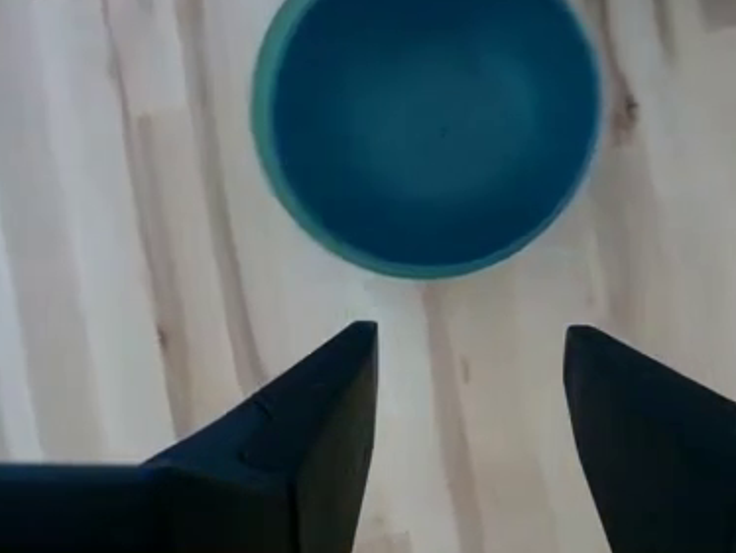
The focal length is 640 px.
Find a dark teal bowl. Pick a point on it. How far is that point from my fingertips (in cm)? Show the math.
Where the fingertips would meet: pixel (470, 352), depth ≈ 11.0 cm
Dark teal bowl: pixel (429, 101), depth ≈ 34.5 cm
Forward = object depth - fingertip depth = 34.5 - 11.0 = 23.5 cm
Right of the fingertips ≈ 0.0 cm
Down from the fingertips ≈ -9.5 cm
Straight-line distance = √(forward² + right² + down²) = √(23.5² + 0.0² + (-9.5)²) = 25.3 cm
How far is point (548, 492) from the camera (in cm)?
38.6
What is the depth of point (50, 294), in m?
0.40
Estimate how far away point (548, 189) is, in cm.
31.9
